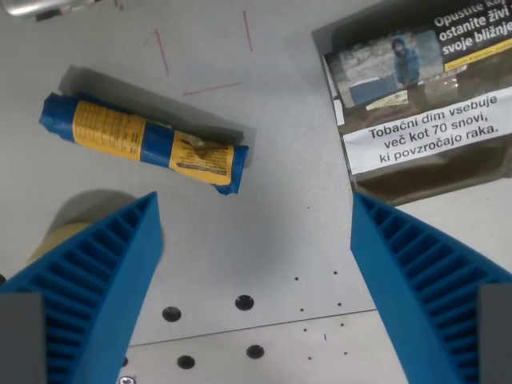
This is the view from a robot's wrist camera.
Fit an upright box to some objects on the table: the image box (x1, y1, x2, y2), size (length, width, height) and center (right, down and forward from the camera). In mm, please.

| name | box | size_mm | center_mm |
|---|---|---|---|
| blue and yellow roll | [39, 94, 249, 194] | [147, 35, 35] | [-81, -39, 369] |

